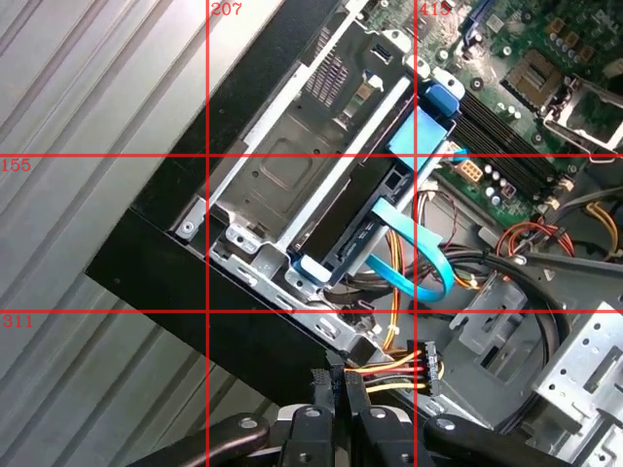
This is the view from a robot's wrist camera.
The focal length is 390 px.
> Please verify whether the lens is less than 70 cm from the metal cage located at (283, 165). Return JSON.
{"estimate": true}
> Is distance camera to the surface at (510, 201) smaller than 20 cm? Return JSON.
{"estimate": false}
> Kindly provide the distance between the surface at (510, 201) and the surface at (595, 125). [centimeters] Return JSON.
{"estimate_cm": 10.5}
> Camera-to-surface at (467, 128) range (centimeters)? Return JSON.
{"estimate_cm": 33.0}
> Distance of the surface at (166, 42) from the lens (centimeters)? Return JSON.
{"estimate_cm": 32.5}
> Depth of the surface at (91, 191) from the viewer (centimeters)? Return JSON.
{"estimate_cm": 32.7}
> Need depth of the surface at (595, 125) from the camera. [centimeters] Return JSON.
{"estimate_cm": 34.7}
